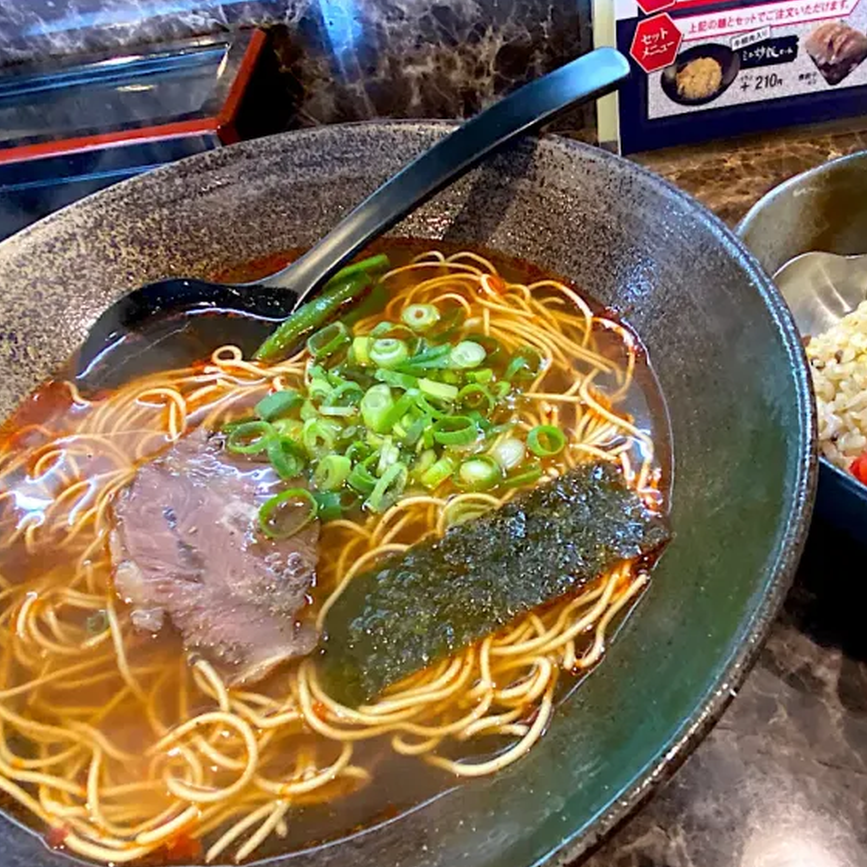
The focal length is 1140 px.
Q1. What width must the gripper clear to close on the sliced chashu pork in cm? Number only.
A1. 5.2

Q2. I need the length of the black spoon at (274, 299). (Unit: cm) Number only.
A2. 18.2

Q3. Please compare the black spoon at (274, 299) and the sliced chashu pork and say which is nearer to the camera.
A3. sliced chashu pork

